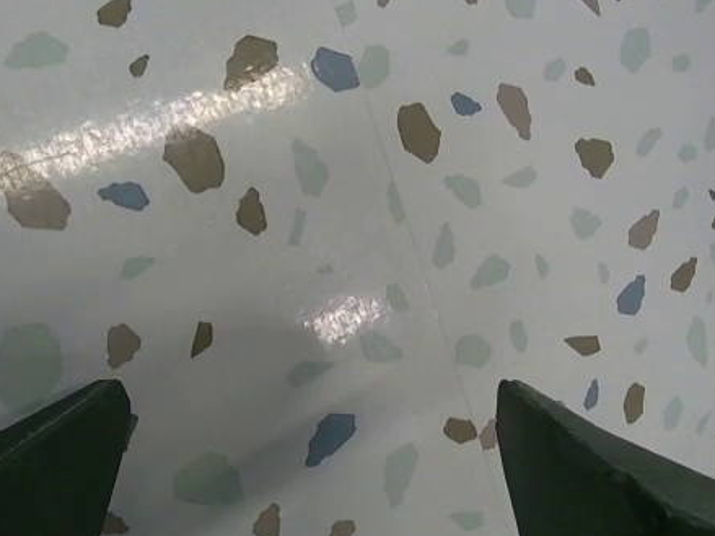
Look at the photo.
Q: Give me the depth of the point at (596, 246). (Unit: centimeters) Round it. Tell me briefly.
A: The z-distance from the camera to the point at (596, 246) is 24 centimeters.
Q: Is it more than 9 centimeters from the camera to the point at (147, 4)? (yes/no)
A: Yes.
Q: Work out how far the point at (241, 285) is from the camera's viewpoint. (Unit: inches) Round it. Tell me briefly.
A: The range from the camera to the point at (241, 285) is 7 inches.
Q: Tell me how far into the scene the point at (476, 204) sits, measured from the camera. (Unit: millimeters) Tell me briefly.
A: The distance from the camera to the point at (476, 204) is 210 millimeters.
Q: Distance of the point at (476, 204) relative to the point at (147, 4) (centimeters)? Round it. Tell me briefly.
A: The point at (147, 4) and the point at (476, 204) are 11 centimeters apart.
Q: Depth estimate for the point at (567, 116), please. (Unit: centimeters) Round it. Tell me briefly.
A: From the viewpoint of this photo, the point at (567, 116) is 23 centimeters away.
